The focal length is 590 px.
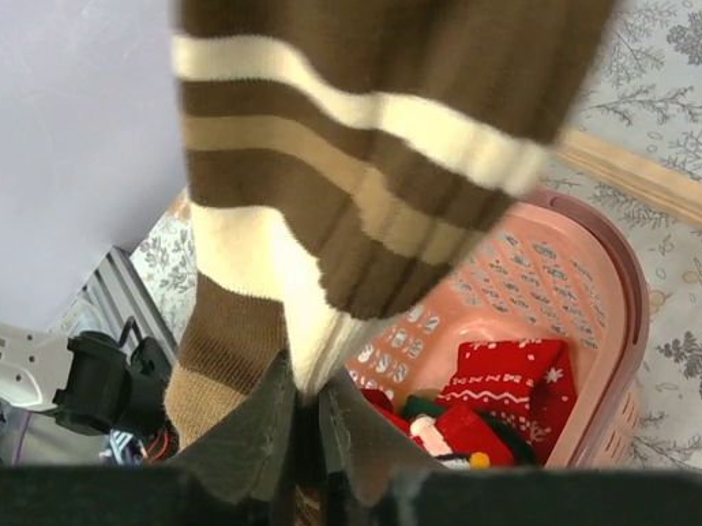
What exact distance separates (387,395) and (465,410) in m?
0.091

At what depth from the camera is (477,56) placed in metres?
0.074

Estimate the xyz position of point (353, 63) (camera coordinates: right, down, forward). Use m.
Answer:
(0.000, -0.028, 0.084)

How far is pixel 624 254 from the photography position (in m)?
0.251

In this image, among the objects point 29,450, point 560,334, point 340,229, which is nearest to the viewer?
point 340,229

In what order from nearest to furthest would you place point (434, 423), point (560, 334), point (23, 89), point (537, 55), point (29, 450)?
point (537, 55) → point (434, 423) → point (560, 334) → point (23, 89) → point (29, 450)

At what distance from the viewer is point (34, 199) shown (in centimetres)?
73.7

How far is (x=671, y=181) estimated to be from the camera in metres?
0.390

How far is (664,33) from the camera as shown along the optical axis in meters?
0.486

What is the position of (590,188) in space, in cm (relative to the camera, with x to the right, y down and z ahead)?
(18.1, -5.6, 46.2)

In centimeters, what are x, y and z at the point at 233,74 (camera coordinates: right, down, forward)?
(-2.0, -3.2, 10.1)

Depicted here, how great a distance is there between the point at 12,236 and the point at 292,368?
29.86 inches

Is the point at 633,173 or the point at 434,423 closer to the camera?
the point at 434,423

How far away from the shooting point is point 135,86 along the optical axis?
73.8 cm

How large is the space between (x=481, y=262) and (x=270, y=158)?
11.01 inches

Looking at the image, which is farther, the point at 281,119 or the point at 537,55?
the point at 281,119

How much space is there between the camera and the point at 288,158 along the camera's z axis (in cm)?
10.7

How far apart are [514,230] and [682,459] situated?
185 mm

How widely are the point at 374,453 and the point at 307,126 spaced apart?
2.10 inches

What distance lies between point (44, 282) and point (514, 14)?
0.859 m

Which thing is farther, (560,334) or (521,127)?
(560,334)

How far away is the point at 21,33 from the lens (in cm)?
64.0

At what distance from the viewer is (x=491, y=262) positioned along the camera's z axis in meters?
0.361
